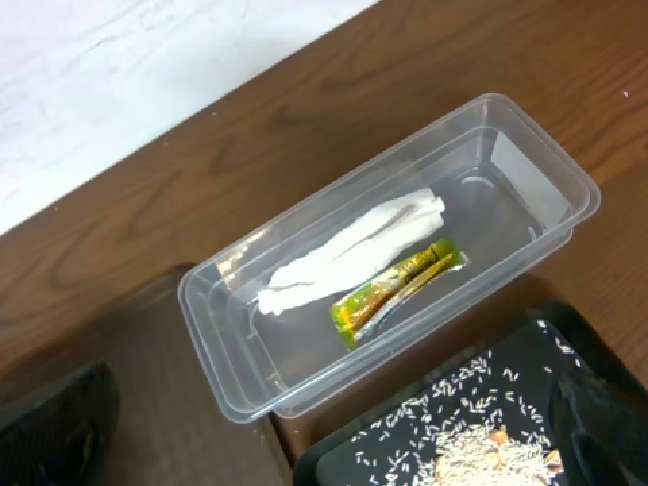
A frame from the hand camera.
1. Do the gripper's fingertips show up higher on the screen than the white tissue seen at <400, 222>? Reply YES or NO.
NO.
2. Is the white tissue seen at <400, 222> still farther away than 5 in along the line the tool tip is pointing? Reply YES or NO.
YES.
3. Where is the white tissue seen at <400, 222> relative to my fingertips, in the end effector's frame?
Move the gripper 2.6 in right, 3.3 in down and 12.3 in forward.
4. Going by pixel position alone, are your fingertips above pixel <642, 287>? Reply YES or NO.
NO.
